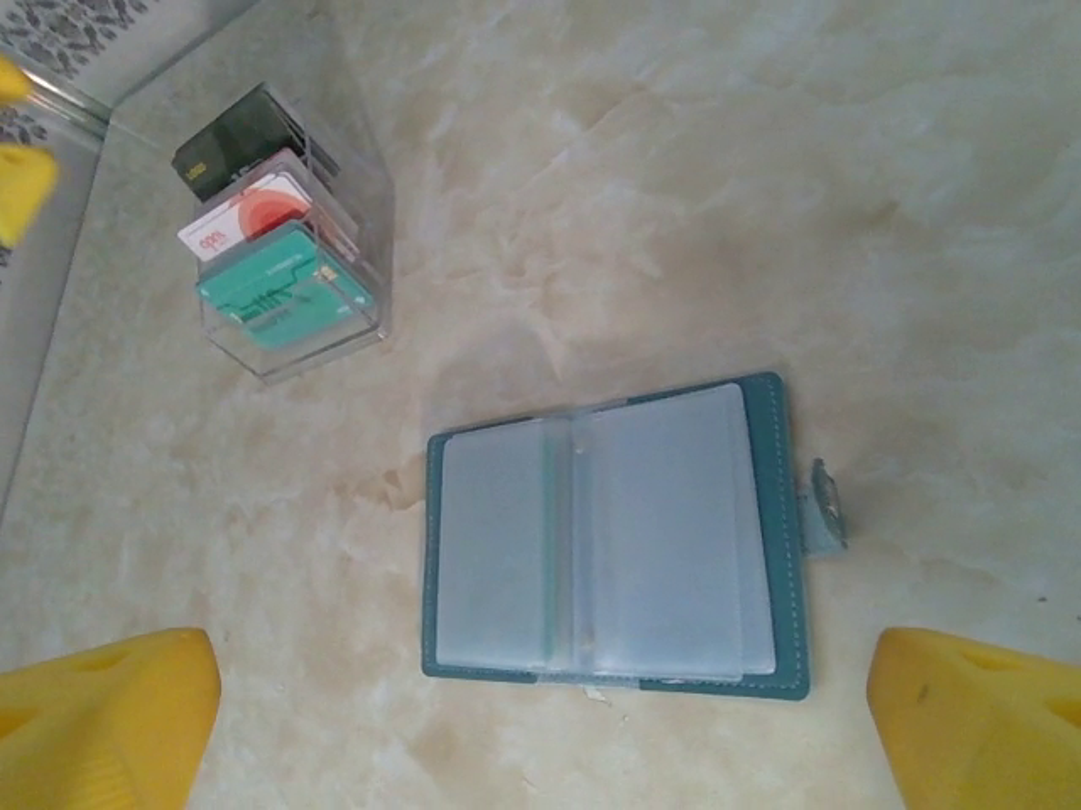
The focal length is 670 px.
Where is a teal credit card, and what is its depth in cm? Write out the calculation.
Position in the image: (282, 287)
Endpoints: (242, 247), (319, 332)
Span in the image = √((319 − 242)² + (332 − 247)²) = 115 px
True span ≈ 5.9 cm
Distance from the camera = focal length × true span ÷ span in the image = 670 × 5.9 ÷ 115 = 34.4 cm
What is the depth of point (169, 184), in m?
0.573
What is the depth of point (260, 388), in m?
0.408
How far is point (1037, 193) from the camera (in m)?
0.199
